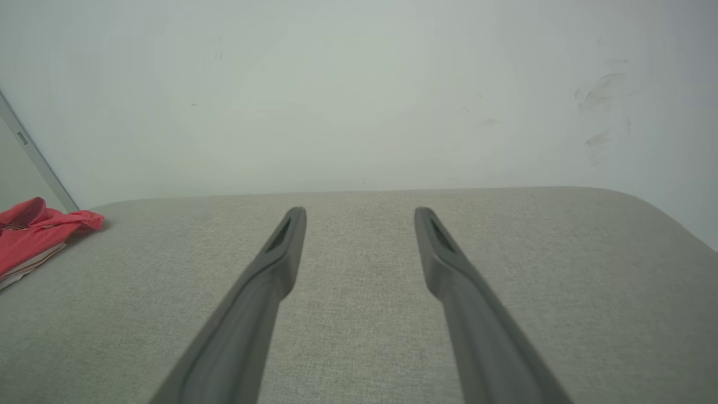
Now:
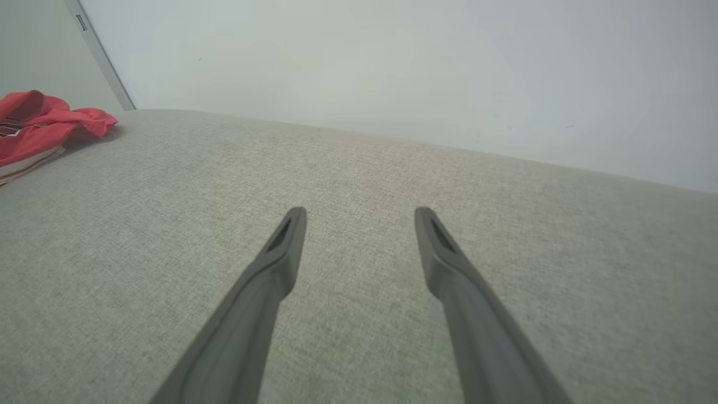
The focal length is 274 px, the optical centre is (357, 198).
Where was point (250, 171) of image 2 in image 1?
[223, 229]
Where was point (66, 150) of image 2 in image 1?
[67, 245]
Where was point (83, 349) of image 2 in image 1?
[169, 320]
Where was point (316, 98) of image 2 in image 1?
[249, 173]
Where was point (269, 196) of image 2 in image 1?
[240, 238]
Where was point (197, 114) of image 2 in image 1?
[162, 201]
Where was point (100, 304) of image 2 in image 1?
[167, 304]
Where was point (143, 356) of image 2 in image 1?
[203, 312]
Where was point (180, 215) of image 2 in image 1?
[191, 259]
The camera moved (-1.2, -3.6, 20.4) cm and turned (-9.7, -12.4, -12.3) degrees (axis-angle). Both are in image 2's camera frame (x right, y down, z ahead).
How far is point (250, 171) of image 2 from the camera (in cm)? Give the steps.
Match in image 1: (223, 229)
Lens distortion: small
Without the rotation = (223, 229) rotated by (9.7, 12.4, 12.3) degrees = (291, 161)
Parallax in x = 291 - 250 = 41 px
Pixels from centre = 291 - 357 = -66 px
Depth = (focal length × move right - pixels from centre × move ahead) / parallax = (274 × (-1.2) - (-66) × 20.4) / 41 = (-328.8 - (-1346.4)) / 41 = 1017.6 / 41 = 24.8 cm
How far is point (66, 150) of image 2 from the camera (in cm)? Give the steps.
Match in image 1: (67, 245)
Lens distortion: too large to triangulate
Depth by eye ≈ 33.3 cm
